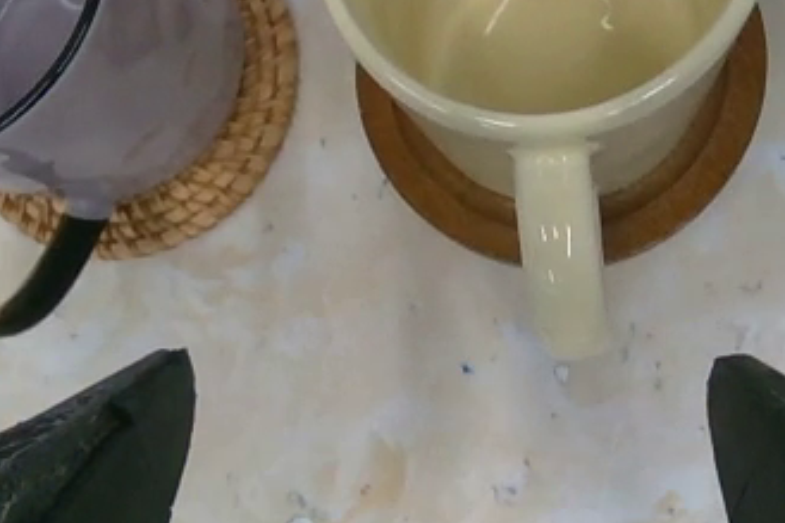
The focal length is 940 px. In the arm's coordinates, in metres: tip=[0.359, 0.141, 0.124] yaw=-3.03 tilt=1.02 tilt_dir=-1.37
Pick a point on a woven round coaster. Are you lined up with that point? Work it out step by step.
Woven round coaster: at (192, 204)
Going straight down, the gripper lands at: (511, 379)
Error right in the picture: about -0.089 m
Error up in the picture: about 0.048 m
Picture right, in the arm's axes = (cos(yaw), sin(yaw)) = (cos(-3.03), sin(-3.03)) = (-0.994, -0.111)
Picture up, in the arm's axes = (-sin(yaw), cos(yaw)) = (0.111, -0.994)
Move = error right * picture right + error up * picture up = -0.089 * (-0.994, -0.111) + 0.048 * (0.111, -0.994) = (0.094, -0.038) m
Target = tip + move = (0.359, 0.141) + (0.094, -0.038) = (0.453, 0.103) m
Length of the move = sqrt(0.094^2 + (-0.038)^2) = 0.101 m
Lined up (within 0.02 m)? 0.101 >= 0.02, so no
